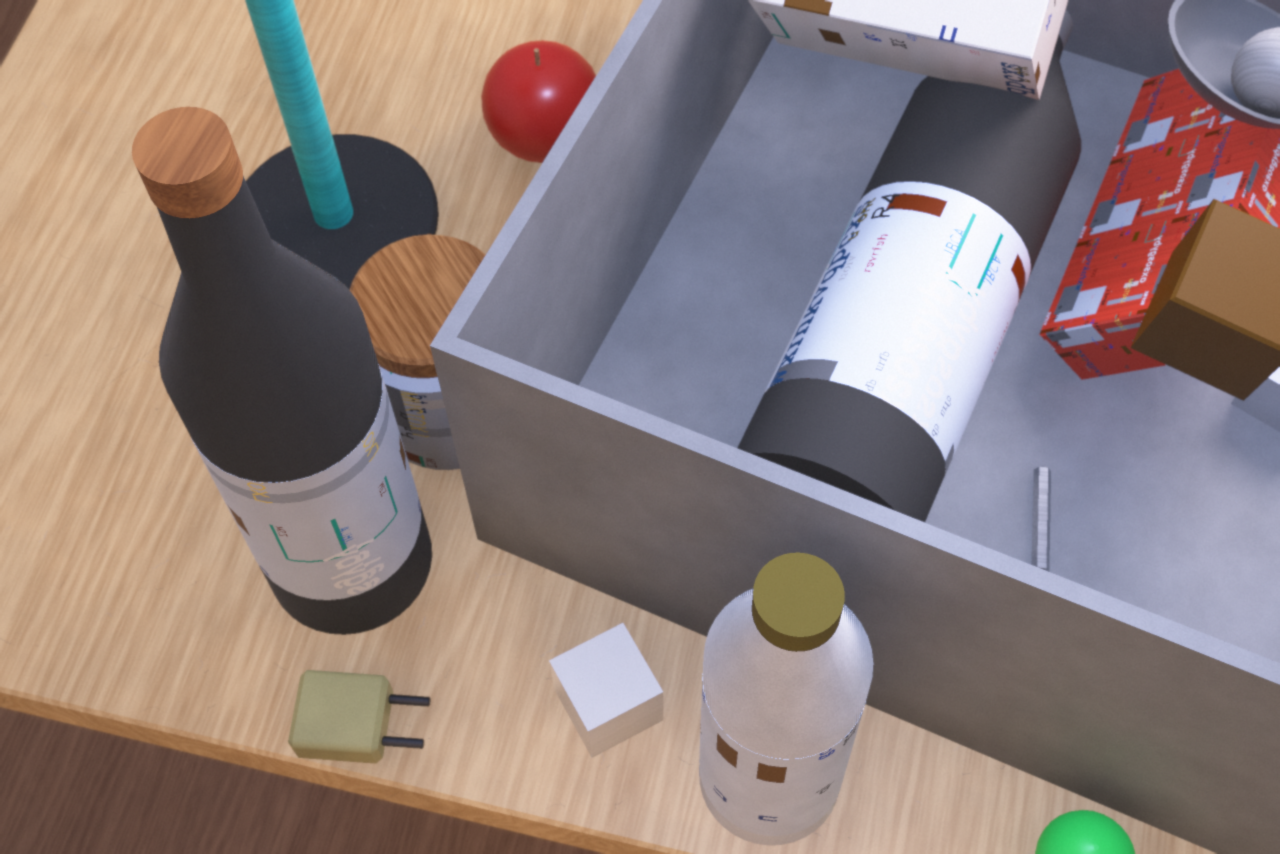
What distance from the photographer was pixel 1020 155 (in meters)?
0.768

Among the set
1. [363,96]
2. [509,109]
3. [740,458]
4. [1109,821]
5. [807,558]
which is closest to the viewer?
[807,558]

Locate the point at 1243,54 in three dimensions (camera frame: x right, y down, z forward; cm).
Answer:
(26.8, -16.5, 73.7)

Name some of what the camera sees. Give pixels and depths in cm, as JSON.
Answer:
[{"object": "bowl", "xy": [1216, 49], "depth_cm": 77.5}]

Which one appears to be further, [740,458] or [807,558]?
[740,458]

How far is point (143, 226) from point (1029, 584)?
514 millimetres

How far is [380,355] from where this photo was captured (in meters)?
0.709

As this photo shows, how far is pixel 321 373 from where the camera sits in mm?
585

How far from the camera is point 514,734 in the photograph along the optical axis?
0.726 m

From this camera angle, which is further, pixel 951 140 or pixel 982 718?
pixel 951 140

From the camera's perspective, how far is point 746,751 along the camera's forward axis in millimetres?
603

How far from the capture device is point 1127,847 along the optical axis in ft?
2.175

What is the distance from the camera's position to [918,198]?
0.753 m

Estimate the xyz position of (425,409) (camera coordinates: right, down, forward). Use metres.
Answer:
(-0.095, -0.008, 0.734)

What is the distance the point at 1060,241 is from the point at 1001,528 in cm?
16.8

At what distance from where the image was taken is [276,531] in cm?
65.8

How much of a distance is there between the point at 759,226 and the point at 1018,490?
0.192 meters

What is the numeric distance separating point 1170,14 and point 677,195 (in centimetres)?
25.1
